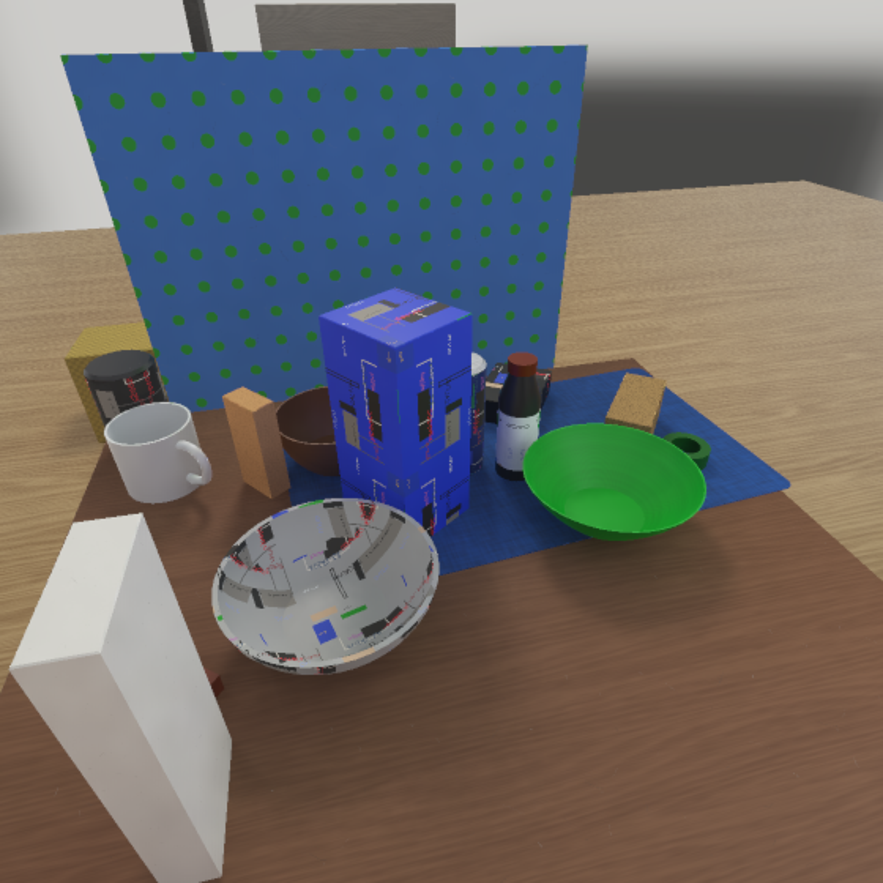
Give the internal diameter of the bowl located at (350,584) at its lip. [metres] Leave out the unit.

0.169

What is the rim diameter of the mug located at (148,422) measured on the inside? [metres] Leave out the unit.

0.080

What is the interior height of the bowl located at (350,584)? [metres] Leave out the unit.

0.053

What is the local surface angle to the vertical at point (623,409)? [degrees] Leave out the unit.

90

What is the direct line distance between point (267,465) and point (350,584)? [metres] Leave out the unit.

0.166

